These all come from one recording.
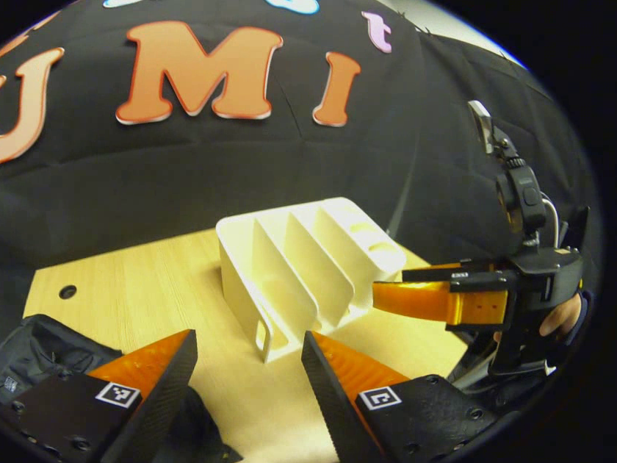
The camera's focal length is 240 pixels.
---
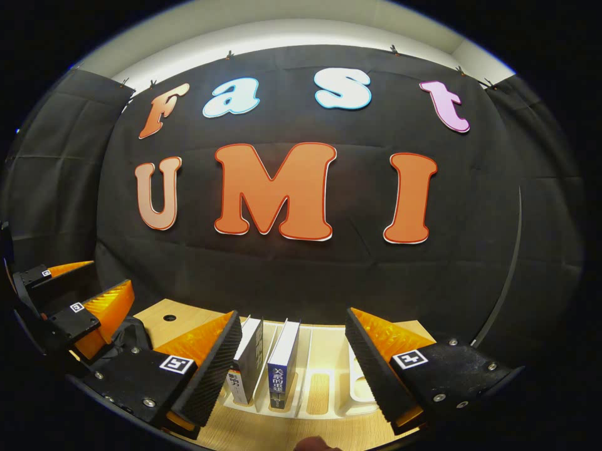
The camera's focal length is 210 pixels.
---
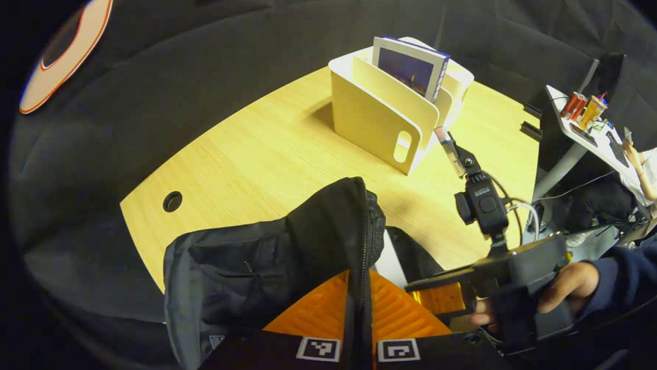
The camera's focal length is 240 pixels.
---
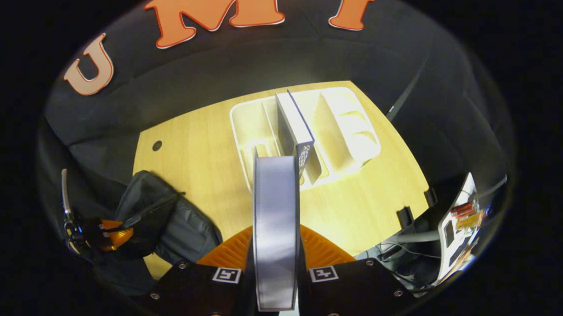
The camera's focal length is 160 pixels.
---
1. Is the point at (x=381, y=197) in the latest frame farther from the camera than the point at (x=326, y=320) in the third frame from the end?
No
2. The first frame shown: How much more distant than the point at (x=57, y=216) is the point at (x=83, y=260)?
0.101 meters
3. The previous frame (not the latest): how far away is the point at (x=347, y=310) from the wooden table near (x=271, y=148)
0.479 meters
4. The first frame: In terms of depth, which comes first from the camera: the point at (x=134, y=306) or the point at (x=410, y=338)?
The point at (x=134, y=306)
